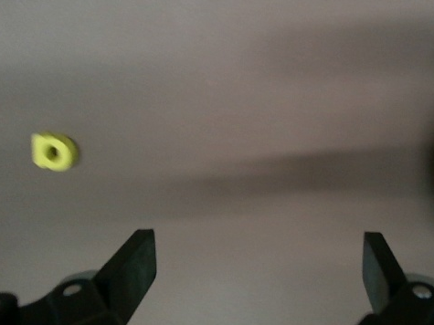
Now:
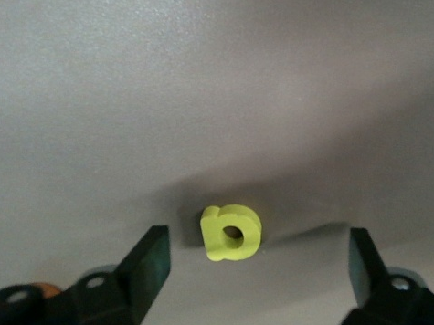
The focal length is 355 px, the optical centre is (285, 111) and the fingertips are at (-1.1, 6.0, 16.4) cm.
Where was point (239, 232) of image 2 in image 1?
[57, 152]
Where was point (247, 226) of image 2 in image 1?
[63, 150]
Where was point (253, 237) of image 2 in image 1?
[65, 157]
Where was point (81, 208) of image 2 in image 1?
out of view
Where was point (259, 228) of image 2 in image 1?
[69, 152]
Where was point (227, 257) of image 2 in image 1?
[47, 166]
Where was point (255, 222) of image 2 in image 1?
[68, 148]
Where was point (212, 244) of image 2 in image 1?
[38, 155]
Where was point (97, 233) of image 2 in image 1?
out of view
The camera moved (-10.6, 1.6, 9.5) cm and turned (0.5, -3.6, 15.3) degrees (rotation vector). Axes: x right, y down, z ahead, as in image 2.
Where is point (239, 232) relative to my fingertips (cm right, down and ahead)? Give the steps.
Match in image 1: (57, 152)
Lens distortion: small
With the camera's turn undone = (57, 152) rotated by (-0.5, 3.6, -15.3) degrees = (105, 207)
Disparity in x = 105 - 239 = -134 px
Pixels from centre = 105 - 285 = -180 px
Depth = (focal length * move right - pixels from centre * move ahead) / disparity = (355 * (-10.6) - (-180) * 9.5) / (-134) = (-3763 - (-1710)) / (-134) = -2053 / (-134) = 15.3 cm
Right of the camera = (x - centre x) * depth / focal length = (239 - 285) * 15.3 / 355 = -2.0 cm
Down from the camera = (y - centre y) * depth / focal length = (232 - 111) * 15.3 / 355 = 5.2 cm
From the fingertips = (right, down, depth) - fingertips = (-2.0, 5.2, 15.3) - (-1.1, 6.0, 16.4) = (-0.9, -0.8, -1.1) cm
Would closing now pinch that exact spot? yes
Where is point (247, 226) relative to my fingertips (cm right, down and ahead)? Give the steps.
Match in image 1: (63, 150)
Lens distortion: small
With the camera's turn undone = (63, 150) rotated by (-0.5, 3.6, -15.3) degrees = (110, 204)
Disparity in x = 110 - 247 = -137 px
Pixels from centre = 110 - 285 = -175 px
Depth = (focal length * move right - pixels from centre * move ahead) / disparity = (355 * (-10.6) - (-175) * 9.5) / (-137) = (-3763 - (-1662.5)) / (-137) = -2100.5 / (-137) = 15.3 cm
Right of the camera = (x - centre x) * depth / focal length = (247 - 285) * 15.3 / 355 = -1.6 cm
Down from the camera = (y - centre y) * depth / focal length = (226 - 111) * 15.3 / 355 = 5.0 cm
From the fingertips = (right, down, depth) - fingertips = (-1.6, 5.0, 15.3) - (-1.1, 6.0, 16.4) = (-0.5, -1.0, -1.1) cm
Would closing now pinch that exact spot? maybe
